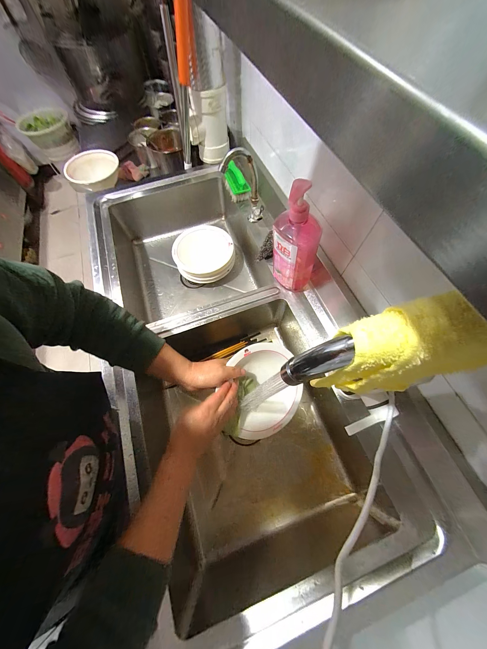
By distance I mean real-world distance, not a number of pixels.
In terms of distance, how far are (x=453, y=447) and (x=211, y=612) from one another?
498mm

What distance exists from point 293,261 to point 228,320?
0.276 m

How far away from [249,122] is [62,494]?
1.004 m

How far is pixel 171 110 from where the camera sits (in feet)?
3.264

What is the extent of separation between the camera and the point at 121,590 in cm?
24.2

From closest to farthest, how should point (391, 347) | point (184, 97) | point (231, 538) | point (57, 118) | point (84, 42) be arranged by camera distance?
point (391, 347), point (231, 538), point (184, 97), point (84, 42), point (57, 118)

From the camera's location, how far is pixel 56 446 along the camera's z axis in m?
0.224

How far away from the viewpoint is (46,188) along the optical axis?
1991 mm

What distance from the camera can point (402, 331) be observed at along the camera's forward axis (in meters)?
0.123

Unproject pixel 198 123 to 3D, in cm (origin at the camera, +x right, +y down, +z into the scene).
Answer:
(-14.6, -65.1, 69.5)

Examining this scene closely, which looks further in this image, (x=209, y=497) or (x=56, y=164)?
(x=56, y=164)

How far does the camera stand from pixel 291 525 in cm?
49.6

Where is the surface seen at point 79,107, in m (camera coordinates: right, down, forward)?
(-0.930, -1.236, 1.218)

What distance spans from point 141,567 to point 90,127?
190.1 centimetres

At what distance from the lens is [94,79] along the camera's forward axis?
1.424m

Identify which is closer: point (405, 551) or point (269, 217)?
point (405, 551)

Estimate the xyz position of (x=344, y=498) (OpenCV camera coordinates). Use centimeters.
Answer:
(24.5, 42.2, 51.4)

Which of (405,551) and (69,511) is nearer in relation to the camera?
(69,511)

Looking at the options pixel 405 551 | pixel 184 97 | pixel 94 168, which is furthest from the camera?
pixel 94 168

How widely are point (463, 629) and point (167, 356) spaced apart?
615 millimetres

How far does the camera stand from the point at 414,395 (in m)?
0.408

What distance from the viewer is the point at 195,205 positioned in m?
0.843
